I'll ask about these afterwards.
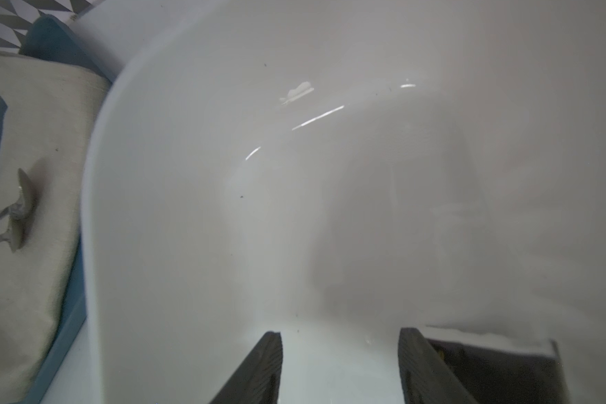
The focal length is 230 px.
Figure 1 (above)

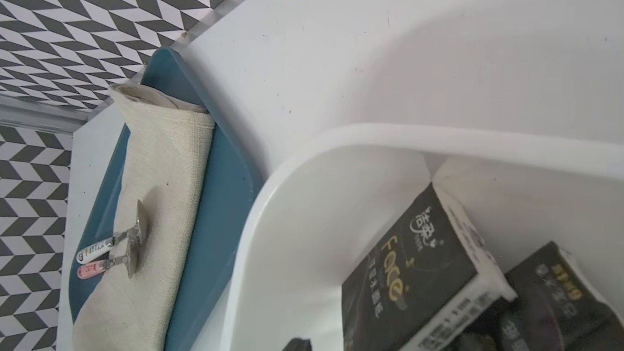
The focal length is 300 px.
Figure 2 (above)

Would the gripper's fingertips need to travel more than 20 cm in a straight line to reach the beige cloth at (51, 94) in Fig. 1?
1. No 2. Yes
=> 2. Yes
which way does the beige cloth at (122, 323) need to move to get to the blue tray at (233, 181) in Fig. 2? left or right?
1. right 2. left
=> 1. right
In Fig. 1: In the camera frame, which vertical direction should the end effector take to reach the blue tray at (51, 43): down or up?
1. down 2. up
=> 2. up
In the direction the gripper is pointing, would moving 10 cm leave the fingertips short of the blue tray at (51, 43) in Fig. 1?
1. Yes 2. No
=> 1. Yes
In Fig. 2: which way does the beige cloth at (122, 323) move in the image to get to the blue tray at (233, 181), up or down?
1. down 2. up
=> 2. up
